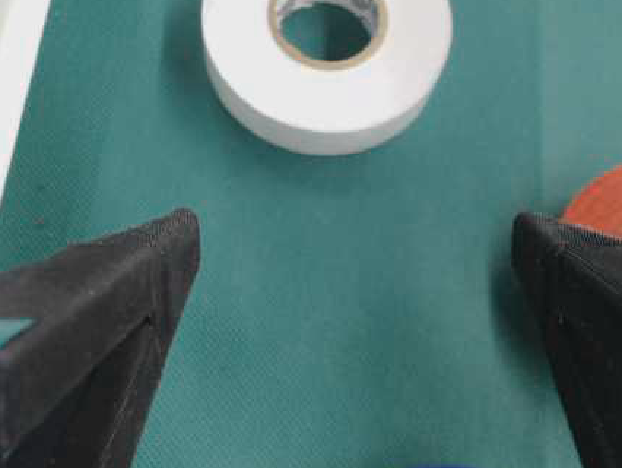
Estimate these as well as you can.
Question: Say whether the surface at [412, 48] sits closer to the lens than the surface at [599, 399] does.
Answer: no

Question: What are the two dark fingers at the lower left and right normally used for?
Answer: Gripping and picking up objects

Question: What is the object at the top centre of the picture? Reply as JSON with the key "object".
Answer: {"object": "roll of white tape"}

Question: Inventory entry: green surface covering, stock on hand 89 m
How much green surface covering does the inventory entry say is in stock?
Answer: 89 m

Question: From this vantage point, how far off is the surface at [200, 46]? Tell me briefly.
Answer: Roughly 0.287 m.

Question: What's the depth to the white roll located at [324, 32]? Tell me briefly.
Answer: 0.292 m.

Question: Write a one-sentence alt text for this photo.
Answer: A roll of white tape lies on a green surface, with two dark gripper fingers reaching in from the left and right.

